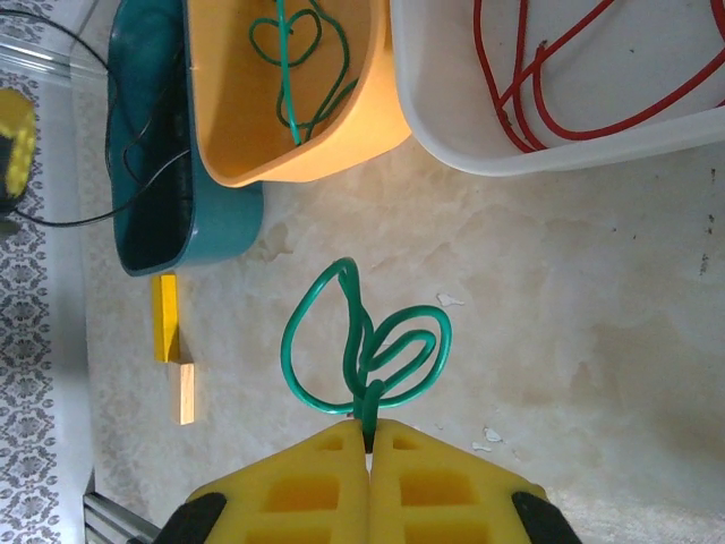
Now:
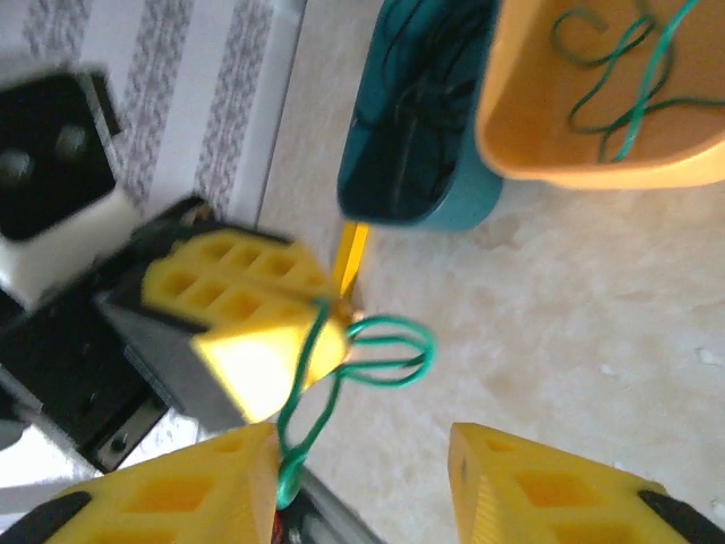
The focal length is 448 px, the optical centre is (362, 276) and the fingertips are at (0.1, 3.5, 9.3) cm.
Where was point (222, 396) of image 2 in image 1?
out of view
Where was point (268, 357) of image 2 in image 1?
out of view
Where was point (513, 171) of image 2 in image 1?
[234, 181]
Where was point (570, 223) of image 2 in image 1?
[322, 215]
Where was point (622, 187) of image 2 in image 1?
[343, 167]
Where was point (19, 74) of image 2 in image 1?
out of view
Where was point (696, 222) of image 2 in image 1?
[404, 182]
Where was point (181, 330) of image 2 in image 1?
out of view
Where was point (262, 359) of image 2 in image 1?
out of view
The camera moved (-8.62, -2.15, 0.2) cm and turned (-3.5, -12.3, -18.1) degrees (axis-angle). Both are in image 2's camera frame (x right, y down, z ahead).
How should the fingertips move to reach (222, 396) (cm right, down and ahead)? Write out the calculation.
Same point in image 1: out of view, so can't triangulate
Depth by eye ~ 12.8 cm
Right of the camera = (x - centre x) * depth / focal length = (222 - 362) * 12.8 / 448 = -4.0 cm
Down from the camera = (y - centre y) * depth / focal length = (396 - 276) * 12.8 / 448 = 3.4 cm
From the fingertips = (right, down, depth) - fingertips = (-4.0, 3.4, 12.8) - (0.1, 3.5, 9.3) = (-4.1, -0.1, 3.5) cm
Would closing now pinch that exact spot? no
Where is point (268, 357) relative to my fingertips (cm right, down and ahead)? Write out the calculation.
Same point in image 1: out of view, so can't triangulate
Depth by eye ~ 12.0 cm
Right of the camera = (x - centre x) * depth / focal length = (268 - 362) * 12.0 / 448 = -2.5 cm
Down from the camera = (y - centre y) * depth / focal length = (357 - 276) * 12.0 / 448 = 2.2 cm
From the fingertips = (right, down, depth) - fingertips = (-2.5, 2.2, 12.0) - (0.1, 3.5, 9.3) = (-2.6, -1.3, 2.7) cm
Would closing now pinch that exact spot? no
